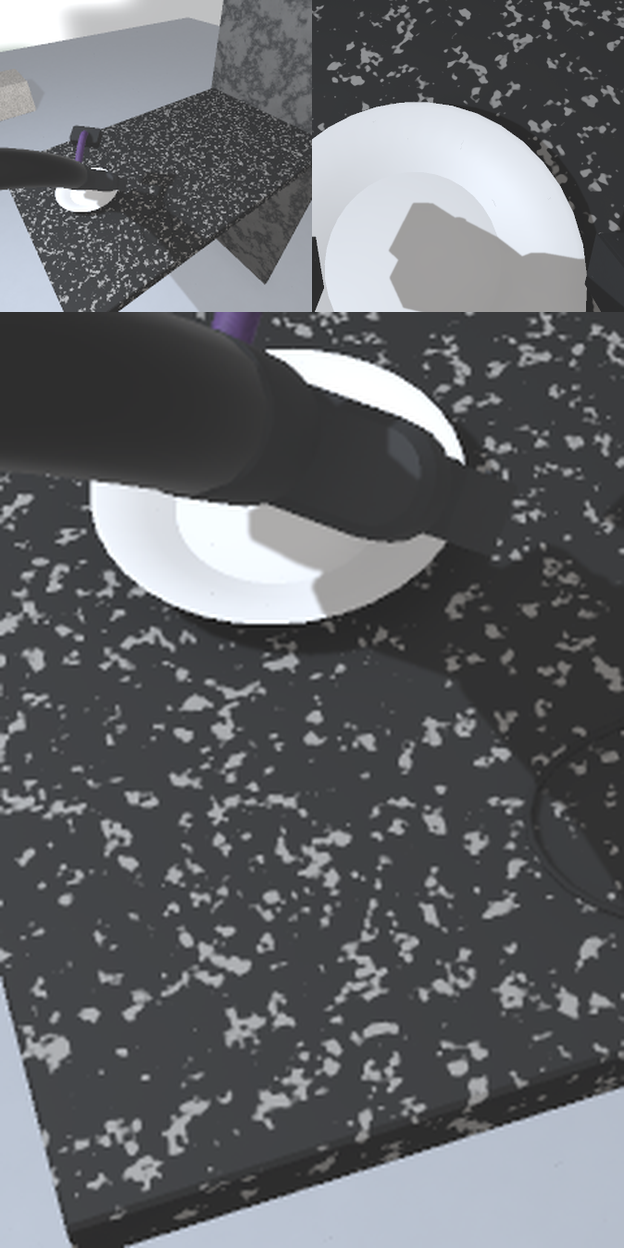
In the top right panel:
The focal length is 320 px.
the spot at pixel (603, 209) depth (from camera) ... 6.7in
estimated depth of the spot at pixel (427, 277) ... 6.1in
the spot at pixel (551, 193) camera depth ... 6.0in
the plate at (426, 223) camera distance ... 6.4in
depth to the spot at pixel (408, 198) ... 6.5in
